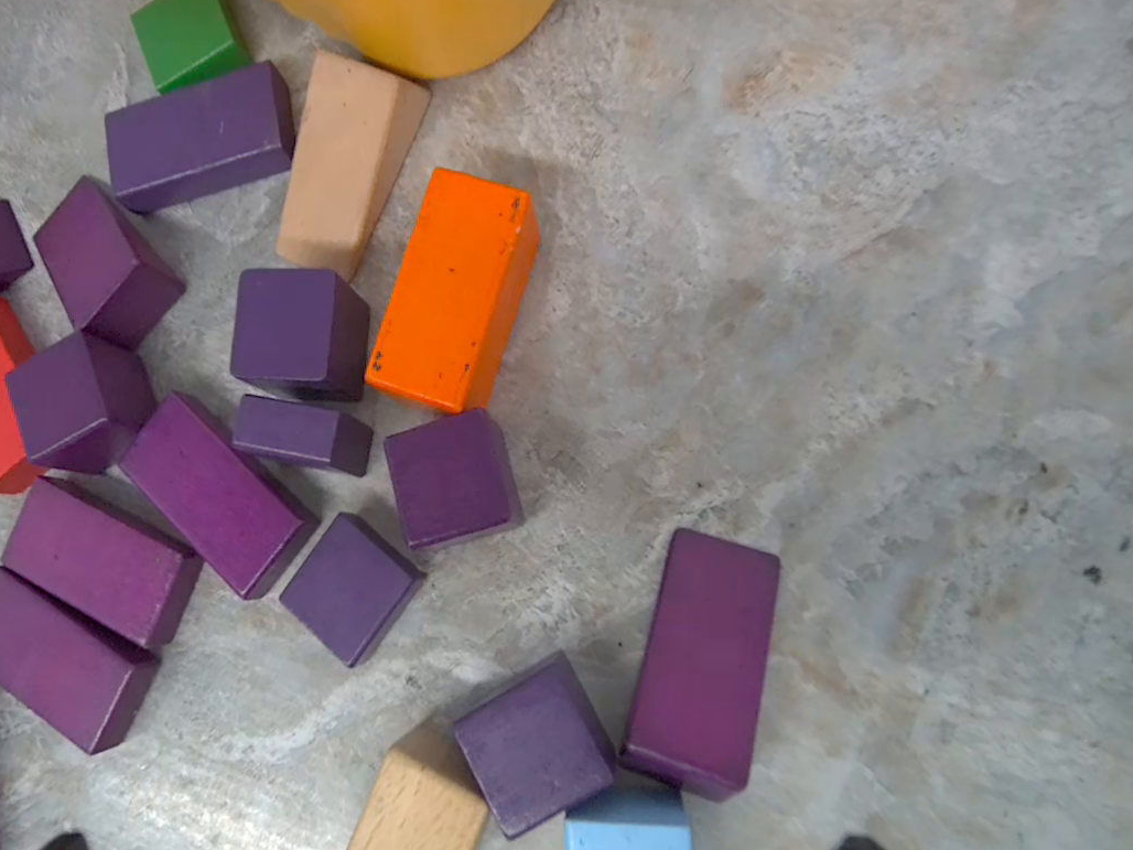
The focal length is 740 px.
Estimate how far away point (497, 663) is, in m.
0.228
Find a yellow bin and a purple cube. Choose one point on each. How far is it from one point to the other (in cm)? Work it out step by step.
Yellow bin: pixel (433, 4), depth ≈ 20.0 cm
Purple cube: pixel (705, 653), depth ≈ 20.5 cm
Offset across the image ≈ 18.0 cm
Depth offset = 20.5 - 20.0 = 0.5 cm
Total distance = √(offset across the image² + depth offset²) = √(18.0² + 0.5²) = 18.0 cm
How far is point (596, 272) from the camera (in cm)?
23.4
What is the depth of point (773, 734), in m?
0.212
